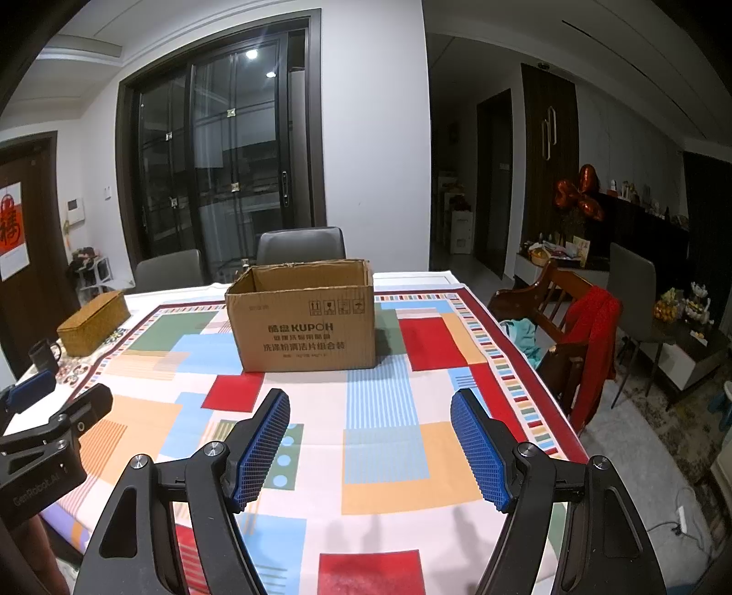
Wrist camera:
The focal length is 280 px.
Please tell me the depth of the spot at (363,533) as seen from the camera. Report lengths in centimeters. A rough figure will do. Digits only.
23
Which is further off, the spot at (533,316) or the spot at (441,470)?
spot at (533,316)
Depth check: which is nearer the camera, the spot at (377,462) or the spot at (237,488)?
spot at (237,488)
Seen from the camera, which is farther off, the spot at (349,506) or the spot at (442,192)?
spot at (442,192)
